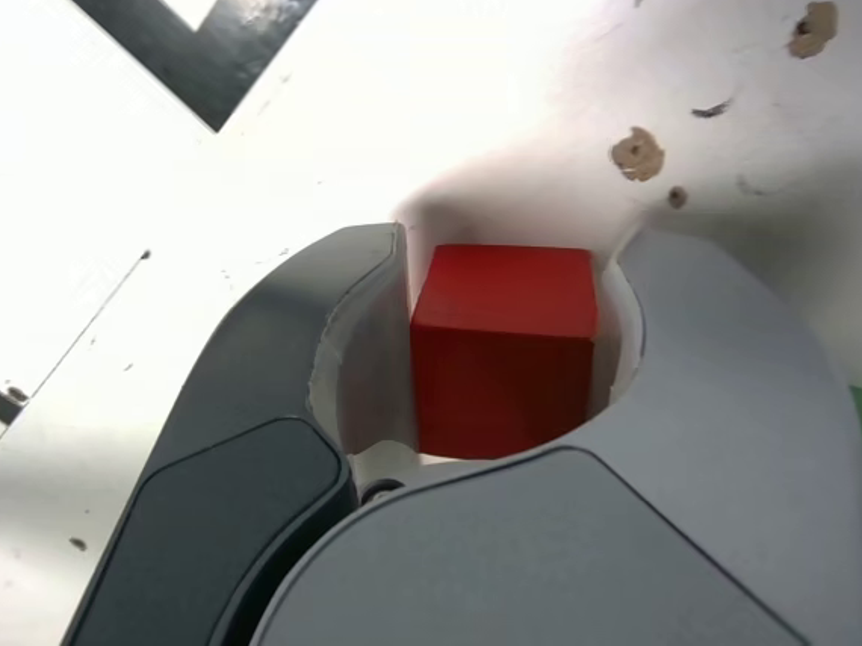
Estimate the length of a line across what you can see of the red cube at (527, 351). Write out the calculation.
True span ~ 3.6 cm
Endpoints: (413, 351), (592, 351)
Span in the image = 592 - 413 = 179 px
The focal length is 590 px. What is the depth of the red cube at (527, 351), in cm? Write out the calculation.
Depth = focal length * true span / span in the image = 590 * 3.6 / 179 = 11.9 cm
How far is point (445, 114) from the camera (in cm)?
14.3
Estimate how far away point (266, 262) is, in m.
0.178
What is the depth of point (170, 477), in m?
0.070
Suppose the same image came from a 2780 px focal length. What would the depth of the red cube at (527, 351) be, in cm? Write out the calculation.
Depth = focal length * true span / span in the image = 2780 * 3.6 / 179 = 55.9 cm
